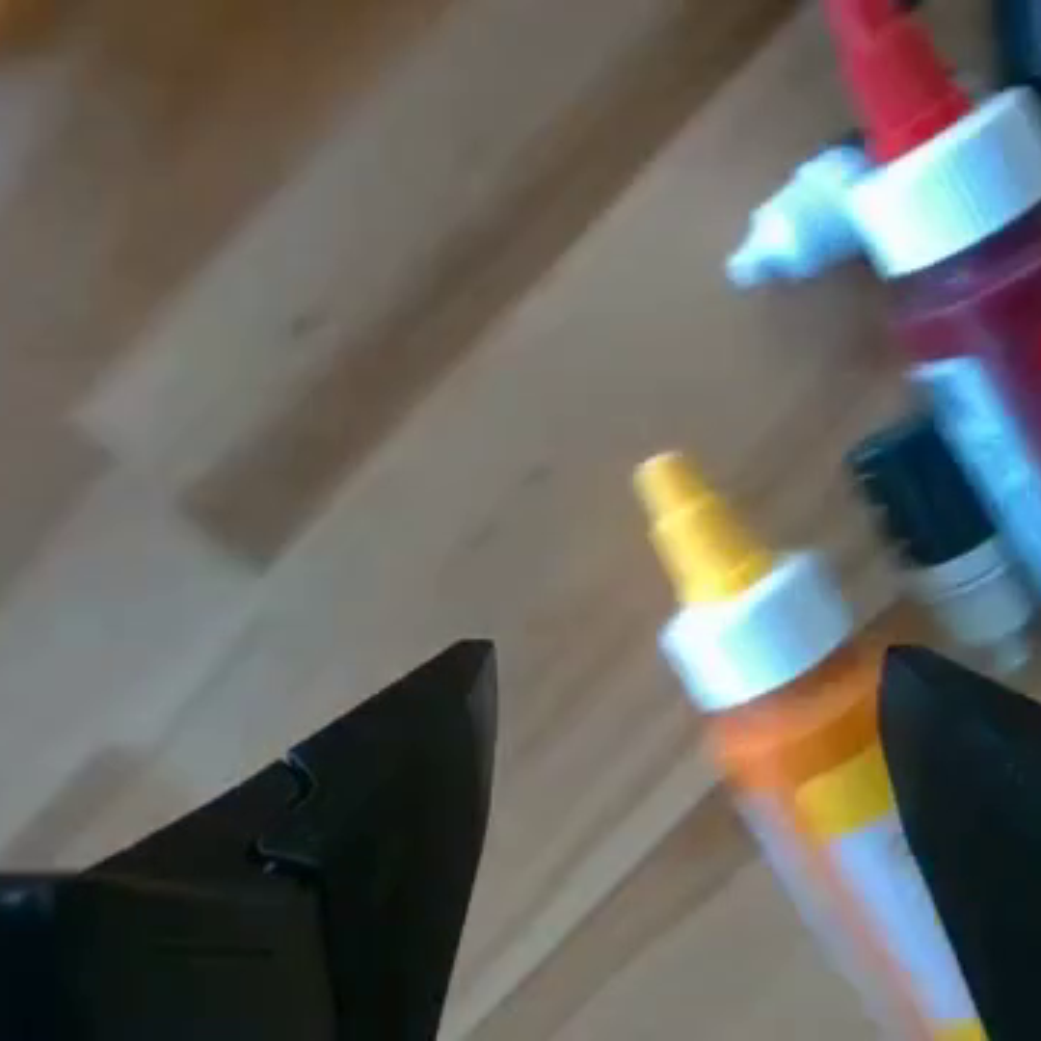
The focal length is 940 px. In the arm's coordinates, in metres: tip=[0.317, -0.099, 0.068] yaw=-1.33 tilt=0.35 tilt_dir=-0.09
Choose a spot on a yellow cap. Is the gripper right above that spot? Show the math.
Yellow cap: at (715, 559)
Spot straight below the gripper: (630, 625)
Gap right in the image ≈ 0.010 m
Gap up in the image ≈ 0.013 m
Image right, in the arm's axes = (cos(yaw), sin(yaw)) = (cos(-1.33), sin(-1.33)) = (0.238, -0.971)
Image up, in the arm's axes = (-sin(yaw), cos(yaw)) = (0.971, 0.238)
Move = gap right × image right + gap up × image up = 0.010 × (0.238, -0.971) + 0.013 × (0.971, 0.238) = (0.015, -0.007) m
New position = tip + move = (0.317, -0.099) + (0.015, -0.007) = (0.332, -0.106) m
Length of the move = √(0.015² + (-0.007)²) = 0.017 m
Lined up (within 0.02 m)? 0.017 < 0.02, so yes
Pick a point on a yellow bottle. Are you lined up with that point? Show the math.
Yellow bottle: at (773, 663)
Spot straight below the gripper: (630, 625)
Gap right in the image ≈ 0.018 m
Gap up in the image ≈ -0.002 m
Image right, in the arm's axes = (cos(yaw), sin(yaw)) = (cos(-1.33), sin(-1.33)) = (0.238, -0.971)
Image up, in the arm's axes = (-sin(yaw), cos(yaw)) = (0.971, 0.238)
Move = gap right × image right + gap up × image up = 0.018 × (0.238, -0.971) + (-0.002) × (0.971, 0.238) = (0.002, -0.018) m
New position = tip + move = (0.317, -0.099) + (0.002, -0.018) = (0.319, -0.117) m
Length of the move = √(0.002² + (-0.018)²) = 0.018 m
Lined up (within 0.02 m)? 0.018 < 0.02, so yes
